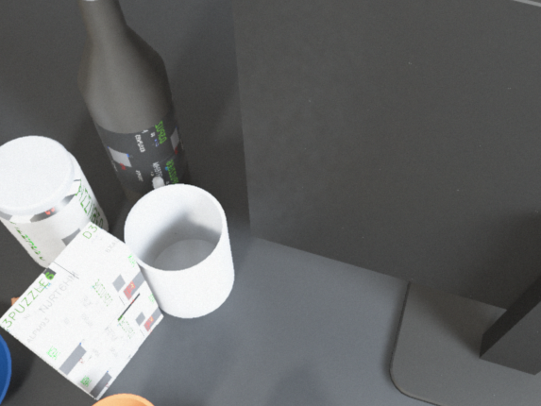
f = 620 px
Q: The jar near <40, 195> is further than the monitor near <493, 175> by how much? Use a full sentence.
A: The jar near <40, 195> is farther from the camera than the monitor near <493, 175> by 0.162 m.
Q: Which is the more faraway one, the box near <86, 311> or point <114, 160>? Use a full sentence.
A: Between the box near <86, 311> and point <114, 160>, the one lying at greater depth is point <114, 160>.
Q: What's the camera depth reading for point <67, 355>? Use a full sentence.
A: The distance between the lens and point <67, 355> is 0.492 m.
Q: How much distance lies between the jar near <40, 195> and the monitor near <493, 175>, point to point? Use a full sentence.
A: The distance from the jar near <40, 195> to the monitor near <493, 175> is 0.378 m.
Q: Range to point <476, 392>? Use a full sentence.
A: Looking through the camera, point <476, 392> is about 0.585 m away.
